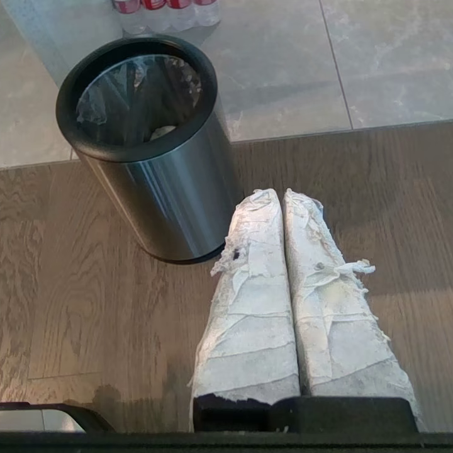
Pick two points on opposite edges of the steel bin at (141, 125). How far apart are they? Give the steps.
Real size ≈ 38.1 cm
Opposite edges: (123, 38), (171, 262)
Size in the image = sqrt((171 - 123)^2 + (262 - 38)^2) = 229 px
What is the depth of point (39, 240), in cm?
82.3
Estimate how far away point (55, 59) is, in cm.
67.4
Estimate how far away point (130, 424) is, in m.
0.666
